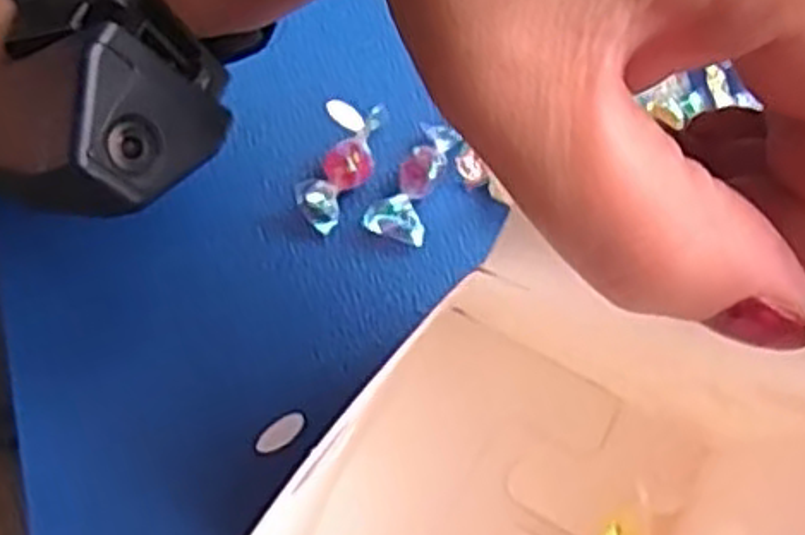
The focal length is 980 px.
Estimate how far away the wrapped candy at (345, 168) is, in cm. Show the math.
Opposite edges: (358, 110), (317, 234)
Real size: about 3.8 cm
Apparent size = sqrt((358 - 317)^2 + (234 - 110)^2) = 131 px
Depth = focal length * real size / apparent size = 980 * 3.8 / 131 = 28.4 cm
